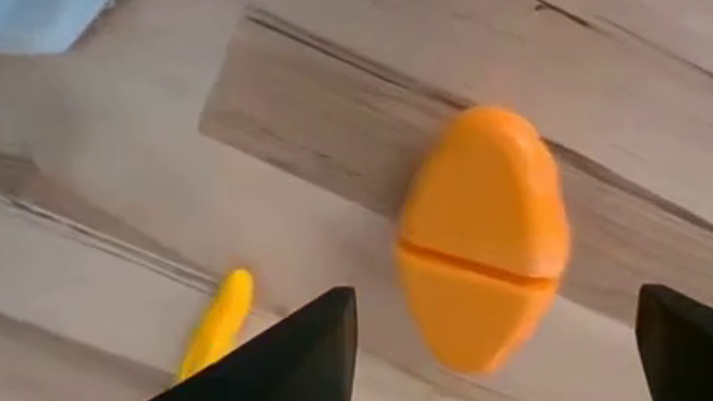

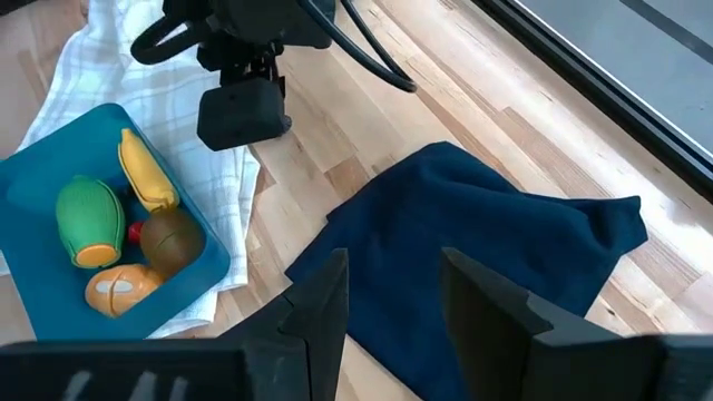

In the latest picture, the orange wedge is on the left.
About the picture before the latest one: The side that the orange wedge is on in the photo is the right.
